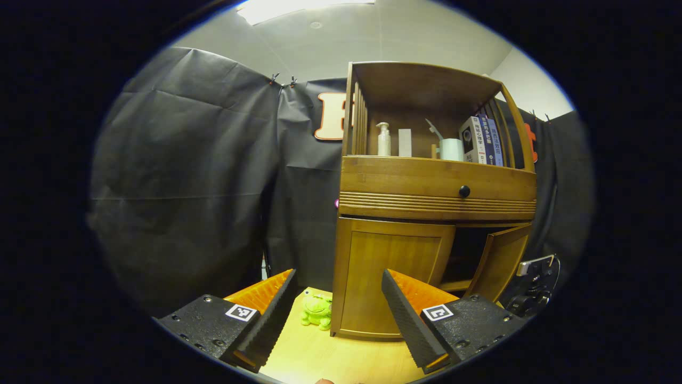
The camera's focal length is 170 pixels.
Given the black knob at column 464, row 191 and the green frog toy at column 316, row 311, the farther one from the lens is the green frog toy.
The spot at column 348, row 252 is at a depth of 37.7 cm.
